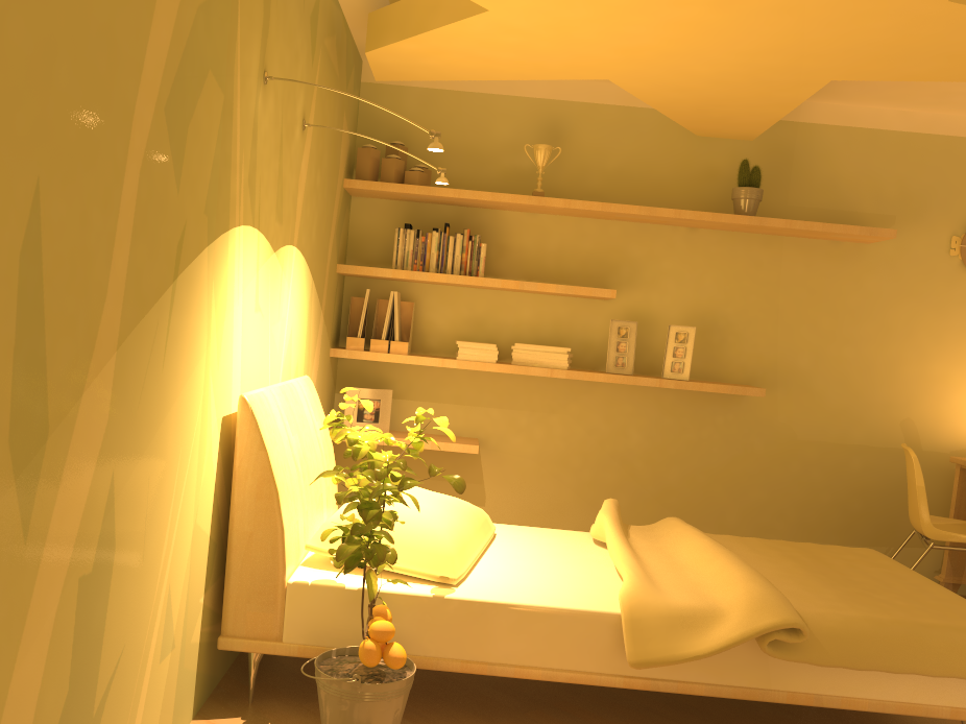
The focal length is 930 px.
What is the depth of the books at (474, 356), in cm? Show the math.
Endpoints: (456, 355), (497, 357)
Physical size ≈ 20.2 cm
Size in pixels = sqrt((497 - 456)^2 + (357 - 355)^2) = 41 px
Depth = focal length * physical size / size in pixels = 930 * 20.2 / 41 = 458.2 cm
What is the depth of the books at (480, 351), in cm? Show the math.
Endpoints: (458, 352), (498, 351)
Physical size ≈ 19.5 cm
Size in pixels = sqrt((498 - 458)^2 + (352 - 351)^2) = 40 px
Depth = focal length * physical size / size in pixels = 930 * 19.5 / 40 = 453.4 cm
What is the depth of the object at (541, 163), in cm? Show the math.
Endpoints: (542, 143), (542, 196)
Physical size ≈ 25.7 cm
Size in pixels = 196 - 143 = 53 px
Depth = focal length * physical size / size in pixels = 930 * 25.7 / 53 = 451.0 cm
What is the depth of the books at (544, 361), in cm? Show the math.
Endpoints: (512, 359), (568, 363)
Physical size ≈ 27.8 cm
Size in pixels = sqrt((568 - 512)^2 + (363 - 359)^2) = 56 px
Depth = focal length * physical size / size in pixels = 930 * 27.8 / 56 = 461.7 cm
